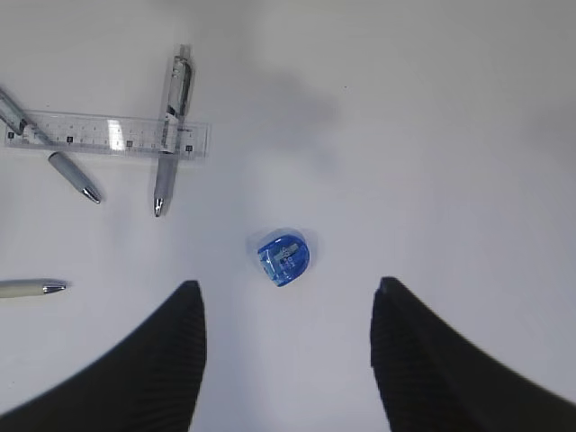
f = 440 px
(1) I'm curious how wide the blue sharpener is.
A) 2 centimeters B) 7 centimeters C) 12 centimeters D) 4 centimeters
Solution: D
